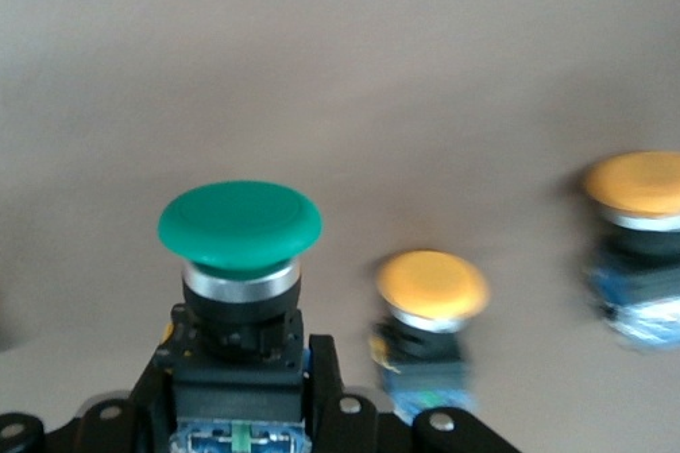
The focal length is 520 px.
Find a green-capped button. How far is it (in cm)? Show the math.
Position in the image: (238, 228)
Edges: (158, 229), (320, 229)
Span in pixels = 320 - 158 = 162 px
True span ≈ 3.7 cm
Distance from the camera = focal length * true span / span in pixels = 520 * 3.7 / 162 = 11.9 cm
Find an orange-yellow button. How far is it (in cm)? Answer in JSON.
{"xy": [429, 283], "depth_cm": 21.0}
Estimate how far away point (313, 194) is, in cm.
21.9
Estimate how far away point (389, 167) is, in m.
0.215
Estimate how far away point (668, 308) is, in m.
0.209
